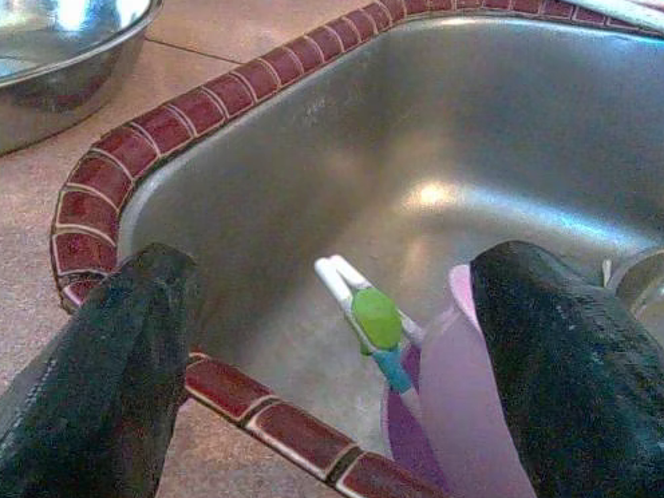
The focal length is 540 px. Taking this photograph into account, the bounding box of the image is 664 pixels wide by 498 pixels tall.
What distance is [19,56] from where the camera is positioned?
245 millimetres

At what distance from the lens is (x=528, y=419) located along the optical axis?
0.281ft

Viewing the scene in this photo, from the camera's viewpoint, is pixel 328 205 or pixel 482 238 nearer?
pixel 328 205

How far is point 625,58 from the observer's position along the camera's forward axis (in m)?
0.315

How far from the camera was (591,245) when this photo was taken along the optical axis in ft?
1.191

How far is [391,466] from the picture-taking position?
0.334 feet

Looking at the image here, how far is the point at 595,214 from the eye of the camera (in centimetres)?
36.7

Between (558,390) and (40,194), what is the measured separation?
154 millimetres

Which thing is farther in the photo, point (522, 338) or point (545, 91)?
point (545, 91)

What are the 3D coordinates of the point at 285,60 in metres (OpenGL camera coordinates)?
(-0.023, 0.091, -0.258)

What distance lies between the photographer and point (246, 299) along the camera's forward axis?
265mm

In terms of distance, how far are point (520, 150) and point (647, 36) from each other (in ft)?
0.306

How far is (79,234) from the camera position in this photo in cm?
14.8

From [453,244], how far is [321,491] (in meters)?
0.284

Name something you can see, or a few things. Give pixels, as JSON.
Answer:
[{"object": "purple cup", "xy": [474, 422]}]

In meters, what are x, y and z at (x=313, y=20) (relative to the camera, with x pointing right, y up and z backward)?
(-0.010, 0.128, -0.298)

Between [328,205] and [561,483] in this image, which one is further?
[328,205]

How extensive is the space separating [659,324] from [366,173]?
7.40 inches
